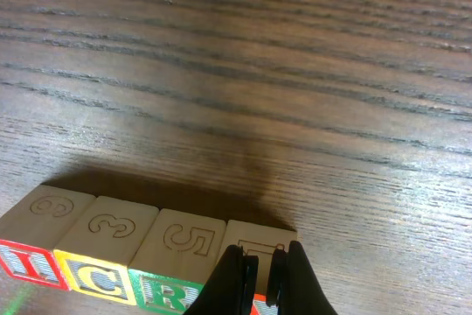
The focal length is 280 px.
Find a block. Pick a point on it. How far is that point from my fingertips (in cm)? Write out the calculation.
Where the fingertips would meet: pixel (244, 261), depth ≈ 9.5 cm
Block: pixel (23, 236), depth ≈ 10.8 cm
Forward = object depth − fingertip depth = 10.8 − 9.5 = 1.3 cm
Right of the fingertips ≈ -8.5 cm
Down from the fingertips ≈ -0.4 cm
Total distance = √(forward² + right² + down²) = √(1.3² + (-8.5)² + (-0.4)²) = 8.6 cm
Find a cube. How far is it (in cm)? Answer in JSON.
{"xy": [174, 262], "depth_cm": 10.4}
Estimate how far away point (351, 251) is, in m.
0.119
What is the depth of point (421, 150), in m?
0.088
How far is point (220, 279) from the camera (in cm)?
6.8
